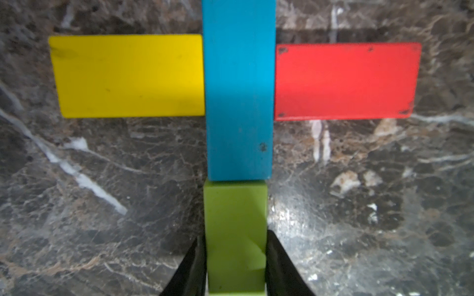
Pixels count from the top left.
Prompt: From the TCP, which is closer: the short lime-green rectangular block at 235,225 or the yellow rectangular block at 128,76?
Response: the short lime-green rectangular block

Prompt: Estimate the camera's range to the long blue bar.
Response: about 6.9cm

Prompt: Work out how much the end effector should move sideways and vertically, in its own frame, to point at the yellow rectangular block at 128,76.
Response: left 4.2cm, up 8.0cm

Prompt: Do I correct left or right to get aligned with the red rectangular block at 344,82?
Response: right

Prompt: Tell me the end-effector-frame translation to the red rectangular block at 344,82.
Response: right 4.6cm, up 7.8cm, forward 1.1cm

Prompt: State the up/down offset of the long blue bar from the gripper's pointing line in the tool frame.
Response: up 7.6cm

